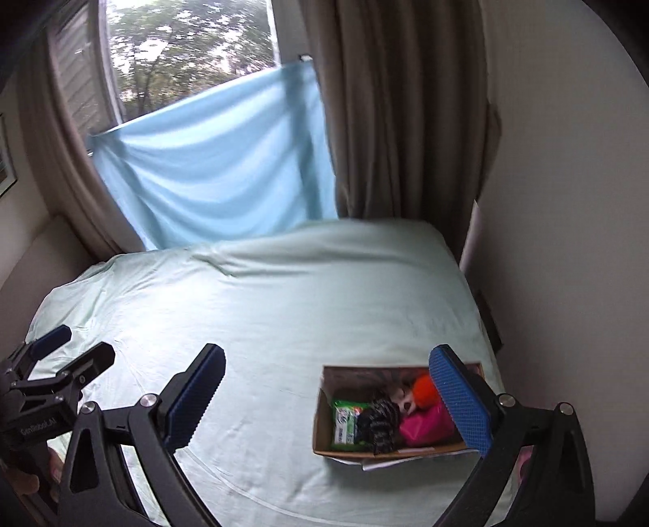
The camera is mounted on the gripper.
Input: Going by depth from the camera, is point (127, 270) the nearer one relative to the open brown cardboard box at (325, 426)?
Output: no
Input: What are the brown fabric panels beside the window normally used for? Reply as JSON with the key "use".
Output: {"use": "covering the window to block light and give privacy"}
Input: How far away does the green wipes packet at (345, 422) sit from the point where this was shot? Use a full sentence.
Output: The distance between the lens and the green wipes packet at (345, 422) is 40.9 centimetres.
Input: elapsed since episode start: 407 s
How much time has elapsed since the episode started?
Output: 407 s have elapsed since the episode started.
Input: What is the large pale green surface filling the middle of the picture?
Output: It is a bed covered with a pale green sheet.
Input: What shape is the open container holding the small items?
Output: It is rectangular.
